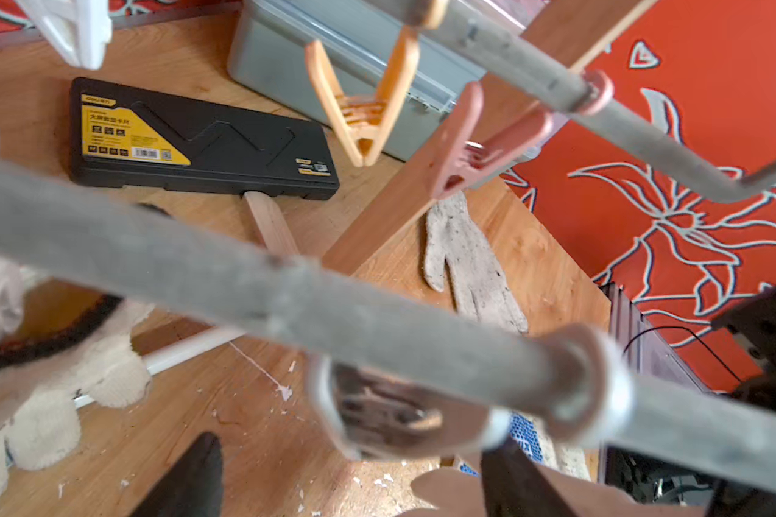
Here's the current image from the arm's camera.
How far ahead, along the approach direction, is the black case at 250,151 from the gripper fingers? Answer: 0.327m
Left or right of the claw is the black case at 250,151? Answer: left
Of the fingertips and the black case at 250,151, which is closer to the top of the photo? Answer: the black case at 250,151
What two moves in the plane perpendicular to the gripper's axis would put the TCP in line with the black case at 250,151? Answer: left 0.096m, then down 0.040m
